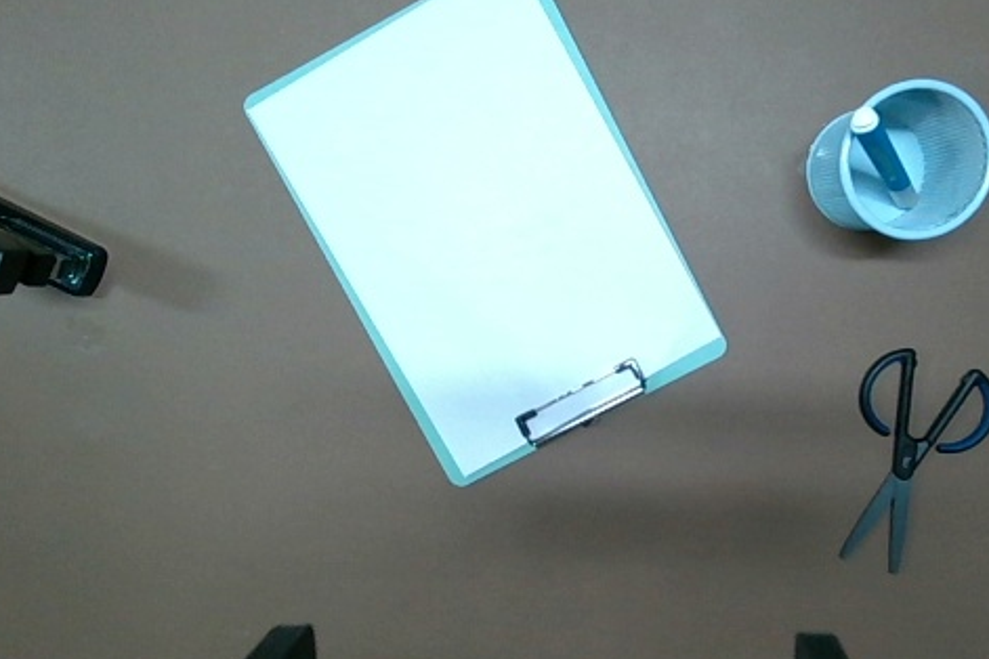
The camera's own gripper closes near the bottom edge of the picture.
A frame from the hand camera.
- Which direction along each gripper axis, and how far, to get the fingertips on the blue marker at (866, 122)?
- right: 5.9 in, up: 6.0 in and forward: 11.5 in
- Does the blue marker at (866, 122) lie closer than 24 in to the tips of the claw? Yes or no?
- yes
